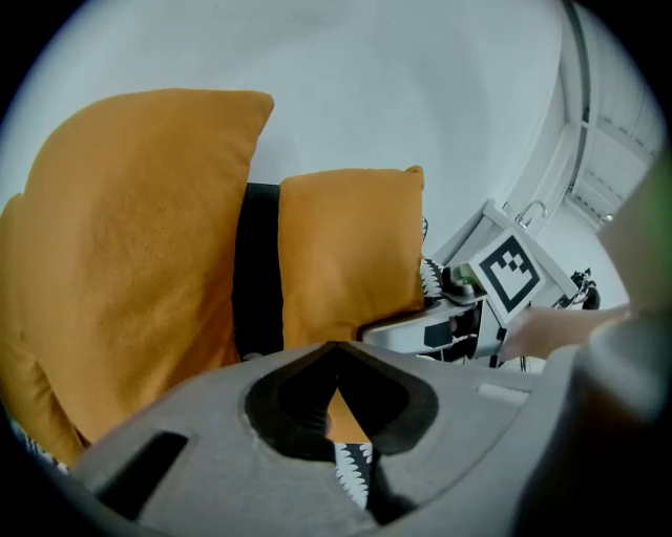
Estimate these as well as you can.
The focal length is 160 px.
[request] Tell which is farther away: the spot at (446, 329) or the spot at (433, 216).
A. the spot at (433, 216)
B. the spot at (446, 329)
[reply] A
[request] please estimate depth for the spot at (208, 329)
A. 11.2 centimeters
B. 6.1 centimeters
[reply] A
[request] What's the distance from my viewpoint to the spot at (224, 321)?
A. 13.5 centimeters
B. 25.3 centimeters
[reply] A
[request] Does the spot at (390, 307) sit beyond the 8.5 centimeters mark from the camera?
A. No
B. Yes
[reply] B
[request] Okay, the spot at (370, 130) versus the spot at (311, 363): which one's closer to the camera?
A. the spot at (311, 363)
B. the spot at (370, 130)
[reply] A
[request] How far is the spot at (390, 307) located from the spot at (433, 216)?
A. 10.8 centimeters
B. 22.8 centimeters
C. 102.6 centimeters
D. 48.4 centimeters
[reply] D
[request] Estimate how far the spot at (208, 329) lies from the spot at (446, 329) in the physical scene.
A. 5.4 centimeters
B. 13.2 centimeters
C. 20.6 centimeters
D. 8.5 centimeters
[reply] C
